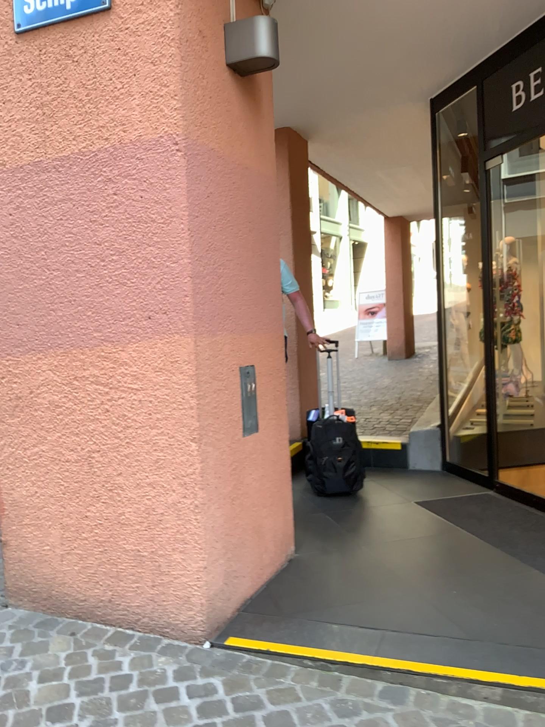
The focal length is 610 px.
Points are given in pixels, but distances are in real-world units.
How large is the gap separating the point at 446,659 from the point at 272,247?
188cm

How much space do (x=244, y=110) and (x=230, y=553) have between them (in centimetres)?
192

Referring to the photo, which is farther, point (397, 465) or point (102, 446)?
point (397, 465)

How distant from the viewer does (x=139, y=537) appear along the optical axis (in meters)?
2.37

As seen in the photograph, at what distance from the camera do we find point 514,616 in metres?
2.34

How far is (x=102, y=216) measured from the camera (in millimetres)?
2344

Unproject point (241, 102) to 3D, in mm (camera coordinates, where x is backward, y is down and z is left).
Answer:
(-2703, -1148, 143)

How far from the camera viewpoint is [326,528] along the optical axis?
3.46 metres

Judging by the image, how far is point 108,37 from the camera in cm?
229

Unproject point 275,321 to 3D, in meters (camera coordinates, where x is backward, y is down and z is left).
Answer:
(-3.01, -0.20, -0.01)

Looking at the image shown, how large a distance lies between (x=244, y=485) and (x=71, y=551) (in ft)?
2.47

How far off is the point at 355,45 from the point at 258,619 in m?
3.21

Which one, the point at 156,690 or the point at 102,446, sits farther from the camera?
the point at 102,446

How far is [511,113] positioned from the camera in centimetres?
369

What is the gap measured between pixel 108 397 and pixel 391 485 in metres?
2.64

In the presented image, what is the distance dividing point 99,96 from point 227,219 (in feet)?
2.17

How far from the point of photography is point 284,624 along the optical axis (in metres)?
2.36

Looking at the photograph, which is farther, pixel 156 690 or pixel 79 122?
pixel 79 122

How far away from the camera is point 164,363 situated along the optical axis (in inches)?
90.2

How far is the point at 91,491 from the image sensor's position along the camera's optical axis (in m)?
2.44

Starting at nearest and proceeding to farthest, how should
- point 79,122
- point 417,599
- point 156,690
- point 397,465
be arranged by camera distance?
point 156,690
point 79,122
point 417,599
point 397,465

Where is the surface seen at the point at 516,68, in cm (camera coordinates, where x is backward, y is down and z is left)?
(-361, -173, -144)

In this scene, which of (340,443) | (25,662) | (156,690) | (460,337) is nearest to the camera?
(156,690)
